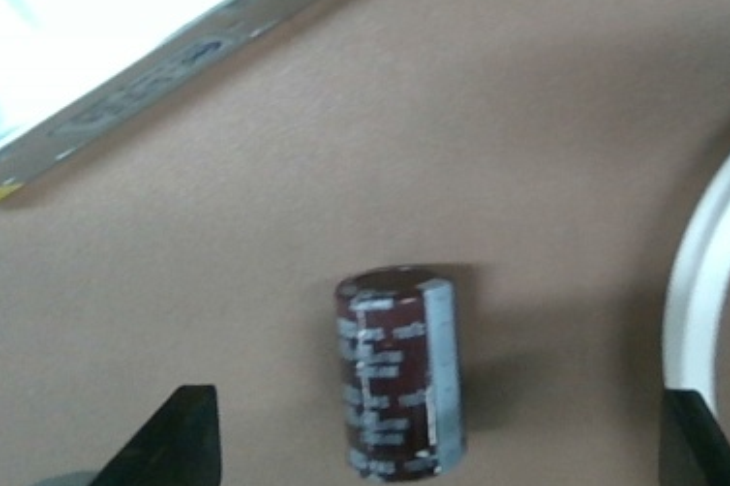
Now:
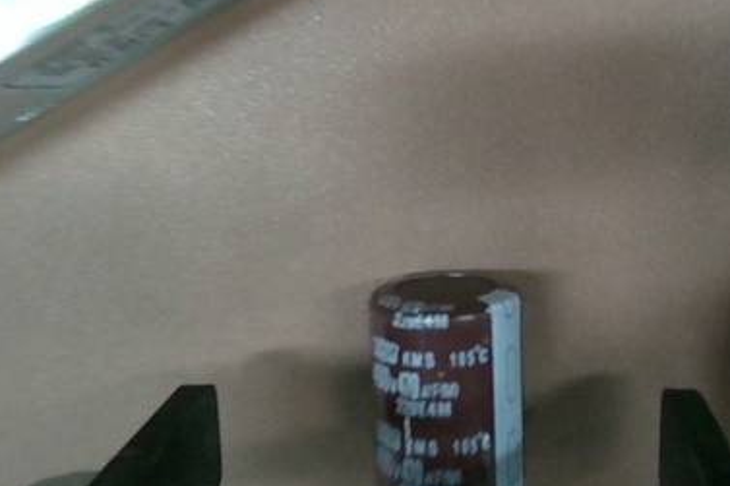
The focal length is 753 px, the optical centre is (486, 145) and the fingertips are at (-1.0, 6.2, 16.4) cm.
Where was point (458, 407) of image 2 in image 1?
[403, 369]
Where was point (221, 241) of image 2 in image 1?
[220, 247]
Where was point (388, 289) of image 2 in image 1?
[350, 281]
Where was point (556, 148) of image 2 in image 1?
[483, 164]
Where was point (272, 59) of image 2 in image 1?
[255, 101]
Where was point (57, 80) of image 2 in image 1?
[87, 127]
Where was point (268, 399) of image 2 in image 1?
[260, 371]
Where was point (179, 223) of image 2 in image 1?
[186, 235]
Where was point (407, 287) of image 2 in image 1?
[365, 279]
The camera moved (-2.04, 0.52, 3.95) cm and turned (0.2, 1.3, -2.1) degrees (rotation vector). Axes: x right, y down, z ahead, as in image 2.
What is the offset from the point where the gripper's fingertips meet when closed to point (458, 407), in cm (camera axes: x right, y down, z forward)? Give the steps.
In image 1: (403, 369)
Lens distortion: small
Corrected for the turn = (403, 369) rotated by (-0.2, -1.3, 2.1) degrees = (377, 369)
Disparity in x = 377 - 458 = -81 px
Pixels from centre = 377 - 486 = -109 px
Depth = (focal length * move right - pixels from centre * move ahead) / disparity = (753 * (-2.04) - (-109) * 3.95) / (-81) = (-1536.12 - (-430.55)) / (-81) = -1105.57 / (-81) = 13.6 cm
Right of the camera = (x - centre x) * depth / focal length = (458 - 486) * 13.6 / 753 = -0.5 cm
Down from the camera = (y - centre y) * depth / focal length = (407 - 145) * 13.6 / 753 = 4.7 cm
From the fingertips = (right, down, depth) - fingertips = (-0.5, 4.7, 13.6) - (-1.0, 6.2, 16.4) = (0.5, -1.5, -2.8) cm
Would the fingertips close on that exact spot? maybe
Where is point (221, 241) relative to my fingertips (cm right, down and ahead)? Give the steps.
In image 1: (220, 247)
Lens distortion: small
Corrected for the turn = (220, 247) rotated by (-0.2, -1.3, 2.1) degrees = (197, 240)
Disparity in x = 197 - 221 = -24 px
Pixels from centre = 197 - 486 = -289 px
Depth = (focal length * move right - pixels from centre * move ahead) / disparity = (753 * (-2.04) - (-289) * 3.95) / (-24) = (-1536.12 - (-1141.55)) / (-24) = -394.57 / (-24) = 16.4 cm
Right of the camera = (x - centre x) * depth / focal length = (221 - 486) * 16.4 / 753 = -5.8 cm
Down from the camera = (y - centre y) * depth / focal length = (241 - 145) * 16.4 / 753 = 2.1 cm
From the fingertips = (right, down, depth) - fingertips = (-5.8, 2.1, 16.4) - (-1.0, 6.2, 16.4) = (-4.8, -4.1, 0.0) cm
Would the fingertips close on that exact spot? no
